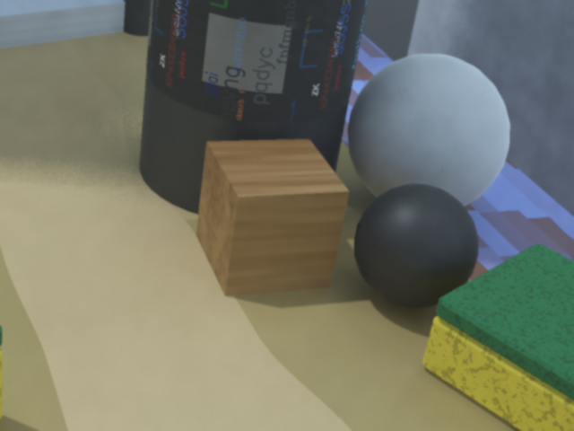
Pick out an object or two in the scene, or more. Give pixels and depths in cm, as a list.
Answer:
- cube [270, 215]: 30.1 cm

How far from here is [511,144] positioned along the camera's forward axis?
2.885ft

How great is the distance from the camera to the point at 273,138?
33.7cm

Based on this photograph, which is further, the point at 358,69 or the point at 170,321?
the point at 358,69

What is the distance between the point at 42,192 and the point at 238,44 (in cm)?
9.1

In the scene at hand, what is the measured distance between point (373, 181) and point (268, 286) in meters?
0.07

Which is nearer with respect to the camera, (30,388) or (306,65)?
(30,388)

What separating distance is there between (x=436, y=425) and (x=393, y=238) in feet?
0.19

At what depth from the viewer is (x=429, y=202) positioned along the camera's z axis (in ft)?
0.99

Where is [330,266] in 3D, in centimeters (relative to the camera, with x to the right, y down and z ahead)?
(1.4, 1.6, 32.0)

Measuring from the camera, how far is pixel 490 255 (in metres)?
0.36

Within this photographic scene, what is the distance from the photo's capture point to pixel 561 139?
0.81 meters

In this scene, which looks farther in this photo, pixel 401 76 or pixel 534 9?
pixel 534 9

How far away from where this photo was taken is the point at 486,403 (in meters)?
0.28

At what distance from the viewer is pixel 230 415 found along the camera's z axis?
26.5cm

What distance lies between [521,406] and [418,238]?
0.06 m

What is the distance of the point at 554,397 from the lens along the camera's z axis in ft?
0.86

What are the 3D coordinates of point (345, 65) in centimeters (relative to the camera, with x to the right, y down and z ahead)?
(2.0, -5.2, 34.2)
